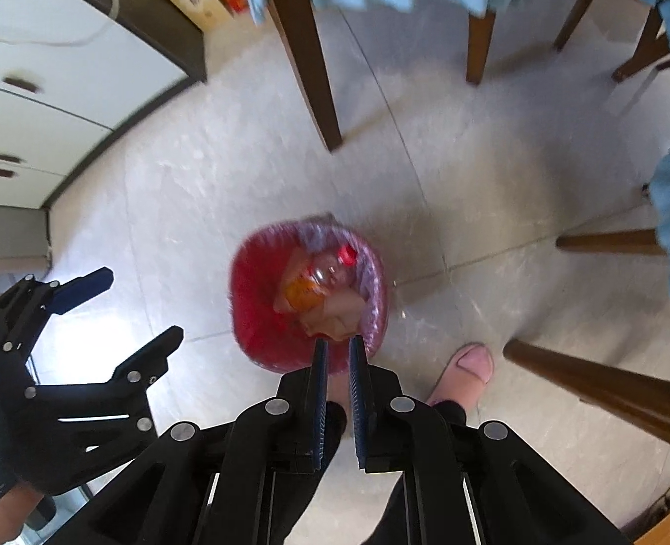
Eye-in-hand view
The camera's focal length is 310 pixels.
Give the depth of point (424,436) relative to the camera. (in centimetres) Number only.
6
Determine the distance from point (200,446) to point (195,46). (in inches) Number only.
39
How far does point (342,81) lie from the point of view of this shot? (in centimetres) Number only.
61
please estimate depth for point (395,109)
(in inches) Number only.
23
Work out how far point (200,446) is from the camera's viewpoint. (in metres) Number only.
0.06
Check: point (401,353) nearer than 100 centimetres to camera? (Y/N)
Y
